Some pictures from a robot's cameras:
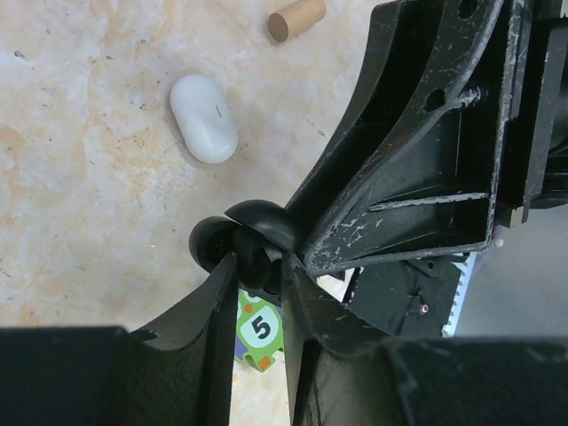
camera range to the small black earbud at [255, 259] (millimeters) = 155
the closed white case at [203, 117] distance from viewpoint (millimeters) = 273
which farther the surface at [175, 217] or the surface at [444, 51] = surface at [175, 217]
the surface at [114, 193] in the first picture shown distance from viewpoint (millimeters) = 259
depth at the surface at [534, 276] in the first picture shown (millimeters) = 463
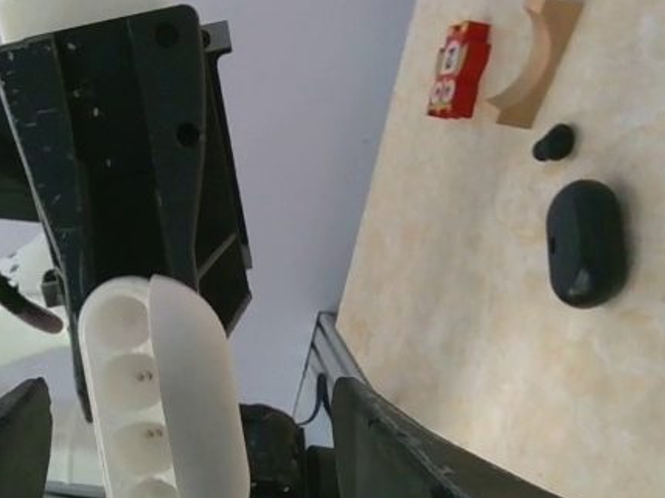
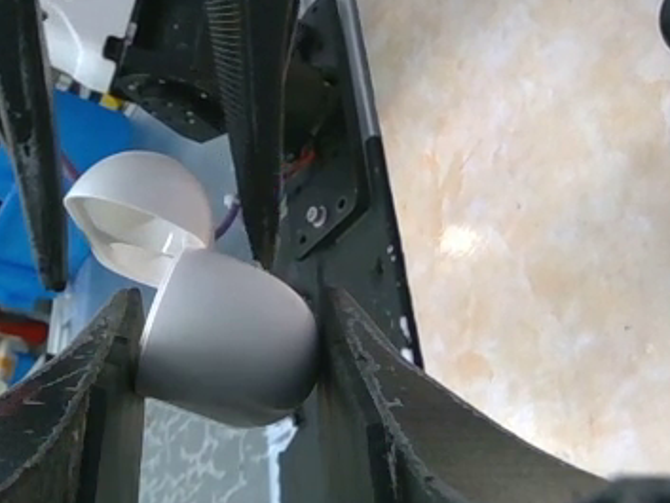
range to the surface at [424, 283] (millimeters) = 423
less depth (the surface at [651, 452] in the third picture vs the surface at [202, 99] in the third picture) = surface at [651, 452] in the third picture
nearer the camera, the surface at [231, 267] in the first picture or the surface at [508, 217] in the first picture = surface at [231, 267] in the first picture
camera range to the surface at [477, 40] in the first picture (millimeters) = 133
